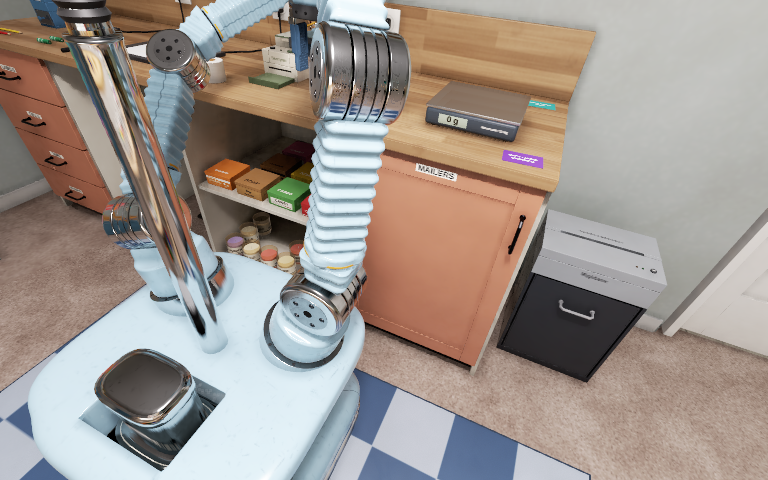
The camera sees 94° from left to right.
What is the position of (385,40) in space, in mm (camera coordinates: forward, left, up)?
(367, -2, 202)

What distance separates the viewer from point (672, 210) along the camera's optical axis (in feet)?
3.889

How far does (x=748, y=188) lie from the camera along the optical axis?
42.05 inches

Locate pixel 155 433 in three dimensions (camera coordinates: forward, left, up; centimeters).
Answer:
(56.4, 35.6, -30.1)

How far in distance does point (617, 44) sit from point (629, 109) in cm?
19.0

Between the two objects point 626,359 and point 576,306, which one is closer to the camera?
point 576,306

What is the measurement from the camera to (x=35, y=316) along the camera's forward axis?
1328mm

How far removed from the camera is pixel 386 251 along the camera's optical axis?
1067 mm

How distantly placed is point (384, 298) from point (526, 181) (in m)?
0.619

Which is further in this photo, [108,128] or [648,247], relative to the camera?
[648,247]

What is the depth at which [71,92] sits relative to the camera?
4.358 ft

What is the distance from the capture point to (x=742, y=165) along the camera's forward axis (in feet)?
3.422

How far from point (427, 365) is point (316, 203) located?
98.7 centimetres

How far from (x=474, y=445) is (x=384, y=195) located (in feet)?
2.588

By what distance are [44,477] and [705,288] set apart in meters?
2.109

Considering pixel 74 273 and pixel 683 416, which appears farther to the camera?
pixel 74 273

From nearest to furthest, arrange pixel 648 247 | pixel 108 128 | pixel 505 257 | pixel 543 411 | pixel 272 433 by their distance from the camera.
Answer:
pixel 108 128 → pixel 272 433 → pixel 505 257 → pixel 648 247 → pixel 543 411

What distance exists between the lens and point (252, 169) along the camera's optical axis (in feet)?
4.621

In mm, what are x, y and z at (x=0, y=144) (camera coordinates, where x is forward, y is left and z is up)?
(1692, 1793, 447)

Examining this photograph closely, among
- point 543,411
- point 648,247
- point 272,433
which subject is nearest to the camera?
point 272,433

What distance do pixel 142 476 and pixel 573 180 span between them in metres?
1.367

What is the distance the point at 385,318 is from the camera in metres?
1.255

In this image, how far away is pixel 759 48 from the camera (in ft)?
2.943
